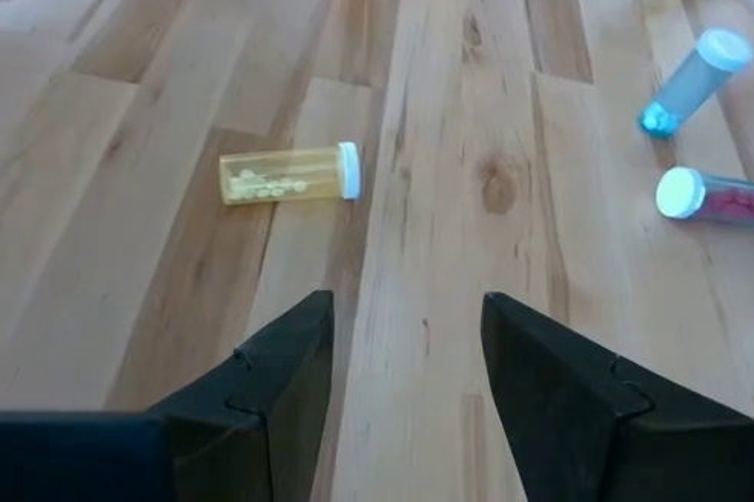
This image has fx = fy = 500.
As pictured, are the gripper fingers to the right or the left of the yellow bottle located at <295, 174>?

right

Using the yellow bottle as the anchor, say whether the white cap located at <725, 49> is right or left of it in the image.

right

i'm wondering: would 28 cm forward take the fingertips past the yellow bottle?

yes

Direction in the image for moving the white cap located at <725, 49> to the yellow bottle? Answer up or down.

down

